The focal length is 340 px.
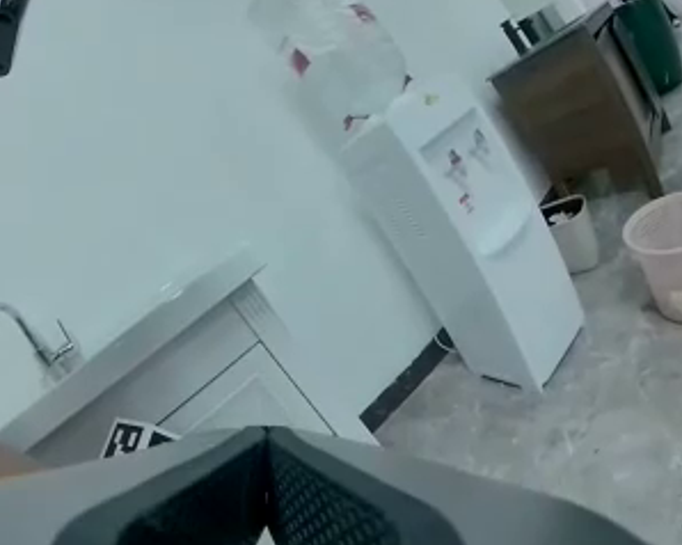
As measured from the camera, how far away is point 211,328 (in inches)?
19.74

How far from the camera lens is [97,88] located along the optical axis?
0.799 m

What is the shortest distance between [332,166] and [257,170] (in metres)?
0.267

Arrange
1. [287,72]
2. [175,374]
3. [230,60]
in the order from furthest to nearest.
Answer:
[287,72] → [230,60] → [175,374]

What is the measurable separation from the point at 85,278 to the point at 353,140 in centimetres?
81.1

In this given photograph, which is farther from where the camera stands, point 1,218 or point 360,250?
point 360,250

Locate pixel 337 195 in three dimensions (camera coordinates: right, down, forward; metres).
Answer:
(-0.008, -0.257, 1.145)

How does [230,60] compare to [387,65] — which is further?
[230,60]

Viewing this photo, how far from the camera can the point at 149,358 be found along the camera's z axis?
445mm

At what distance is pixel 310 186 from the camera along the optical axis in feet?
3.613

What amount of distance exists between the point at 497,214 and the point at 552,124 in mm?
897

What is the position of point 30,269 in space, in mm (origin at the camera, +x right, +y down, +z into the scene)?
(-832, -2, 706)

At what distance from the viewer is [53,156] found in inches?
29.15

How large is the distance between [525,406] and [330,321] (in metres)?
0.627

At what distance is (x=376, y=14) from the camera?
130.0 cm

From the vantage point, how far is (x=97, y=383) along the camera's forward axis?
1.254 ft

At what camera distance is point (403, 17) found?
1.372 m
